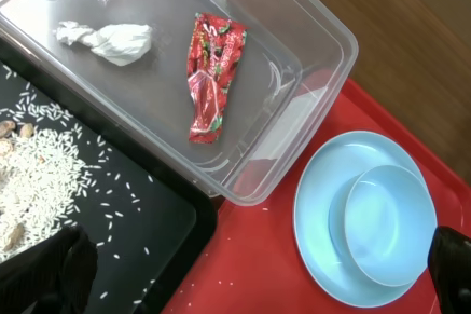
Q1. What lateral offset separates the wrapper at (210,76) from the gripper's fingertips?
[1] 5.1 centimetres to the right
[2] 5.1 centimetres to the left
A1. [2]

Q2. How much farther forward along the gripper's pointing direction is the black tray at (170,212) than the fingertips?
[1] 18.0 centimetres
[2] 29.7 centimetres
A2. [1]

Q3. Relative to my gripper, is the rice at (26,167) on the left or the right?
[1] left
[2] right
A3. [1]

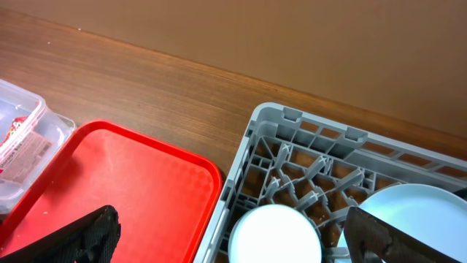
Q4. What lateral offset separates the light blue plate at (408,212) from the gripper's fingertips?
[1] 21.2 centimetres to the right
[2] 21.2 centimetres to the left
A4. [1]

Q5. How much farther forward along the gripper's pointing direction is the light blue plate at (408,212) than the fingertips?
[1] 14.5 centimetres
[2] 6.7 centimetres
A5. [1]

